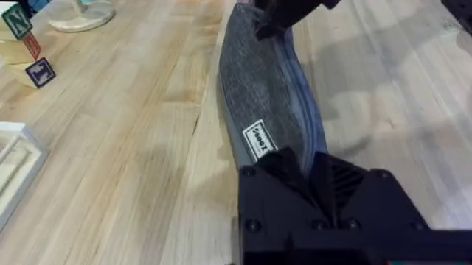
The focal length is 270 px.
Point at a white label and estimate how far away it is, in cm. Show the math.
Pixel: (259, 138)
Endpoints: (247, 145), (268, 134)
Size in the image = sqrt((268 - 247)^2 + (145 - 134)^2) = 24 px
Real size ≈ 2.1 cm
Distance from the camera = focal length * real size / size in the image = 270 * 2.1 / 24 = 23.6 cm
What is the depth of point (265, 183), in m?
0.130
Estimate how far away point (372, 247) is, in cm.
8.4
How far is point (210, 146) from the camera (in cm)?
27.1
